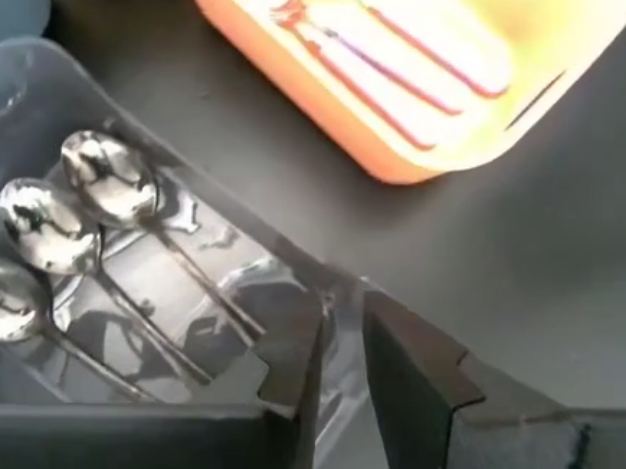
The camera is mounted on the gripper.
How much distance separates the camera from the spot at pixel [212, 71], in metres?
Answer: 0.270 m
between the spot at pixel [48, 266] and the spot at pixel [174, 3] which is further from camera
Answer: the spot at pixel [174, 3]
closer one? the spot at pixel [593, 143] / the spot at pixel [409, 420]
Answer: the spot at pixel [409, 420]
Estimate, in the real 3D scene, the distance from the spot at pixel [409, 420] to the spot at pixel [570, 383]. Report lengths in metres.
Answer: 0.228 m
